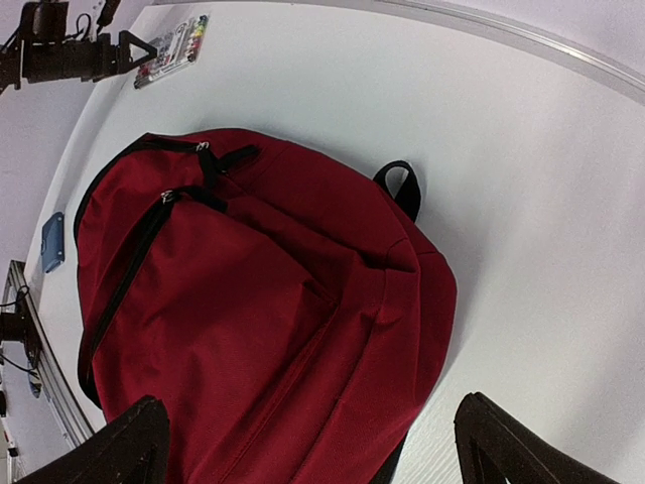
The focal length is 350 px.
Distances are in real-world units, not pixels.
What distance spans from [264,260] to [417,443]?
0.189 meters

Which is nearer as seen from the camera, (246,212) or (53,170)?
(246,212)

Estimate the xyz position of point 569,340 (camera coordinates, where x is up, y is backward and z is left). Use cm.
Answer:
(-7.1, -20.0, -18.6)

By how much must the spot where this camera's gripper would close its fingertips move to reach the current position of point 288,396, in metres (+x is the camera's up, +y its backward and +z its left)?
(-0.029, -0.076, 0.016)

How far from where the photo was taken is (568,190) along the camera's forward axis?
21.6 centimetres

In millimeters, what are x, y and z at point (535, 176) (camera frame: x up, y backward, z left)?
(51, -230, -171)

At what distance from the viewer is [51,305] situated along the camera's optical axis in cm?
54.3

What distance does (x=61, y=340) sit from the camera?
19.94 inches

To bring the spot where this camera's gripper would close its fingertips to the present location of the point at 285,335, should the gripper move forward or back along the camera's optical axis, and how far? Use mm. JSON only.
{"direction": "forward", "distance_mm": 78}

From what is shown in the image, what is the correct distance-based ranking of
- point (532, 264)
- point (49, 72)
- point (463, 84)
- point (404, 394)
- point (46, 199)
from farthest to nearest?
point (46, 199) > point (49, 72) > point (463, 84) > point (532, 264) > point (404, 394)

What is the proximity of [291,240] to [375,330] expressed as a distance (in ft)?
0.274

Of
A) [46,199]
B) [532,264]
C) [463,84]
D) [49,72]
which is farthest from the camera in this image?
[46,199]

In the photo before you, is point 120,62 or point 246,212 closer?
point 246,212

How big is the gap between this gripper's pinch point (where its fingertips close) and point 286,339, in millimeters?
79

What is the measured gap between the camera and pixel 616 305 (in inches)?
7.36

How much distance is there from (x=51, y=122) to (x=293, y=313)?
769 millimetres

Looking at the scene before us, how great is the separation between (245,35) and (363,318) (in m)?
0.410

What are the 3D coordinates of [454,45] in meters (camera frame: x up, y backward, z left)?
(0.186, -0.275, -0.131)

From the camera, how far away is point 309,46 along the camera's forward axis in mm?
350

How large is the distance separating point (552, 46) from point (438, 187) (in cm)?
18.9

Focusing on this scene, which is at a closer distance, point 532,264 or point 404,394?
point 404,394

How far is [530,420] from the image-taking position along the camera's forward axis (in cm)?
20.2

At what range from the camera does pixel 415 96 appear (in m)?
0.285

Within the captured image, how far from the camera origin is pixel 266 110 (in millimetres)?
359

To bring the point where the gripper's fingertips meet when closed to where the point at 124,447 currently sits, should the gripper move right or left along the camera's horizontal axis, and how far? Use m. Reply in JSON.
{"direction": "left", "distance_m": 0.050}

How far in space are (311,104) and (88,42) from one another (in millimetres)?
372

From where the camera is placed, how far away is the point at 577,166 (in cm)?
21.4
